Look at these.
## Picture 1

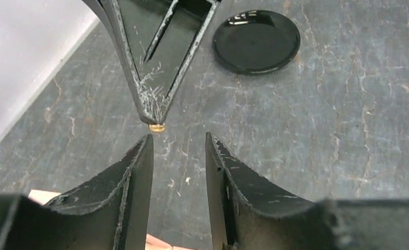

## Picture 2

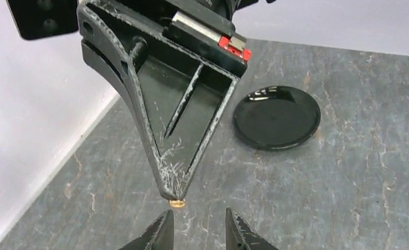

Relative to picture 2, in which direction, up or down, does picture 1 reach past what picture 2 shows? Down
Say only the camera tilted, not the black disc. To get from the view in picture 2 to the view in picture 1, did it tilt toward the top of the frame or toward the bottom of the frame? Toward the bottom of the frame
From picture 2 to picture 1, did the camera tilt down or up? Down
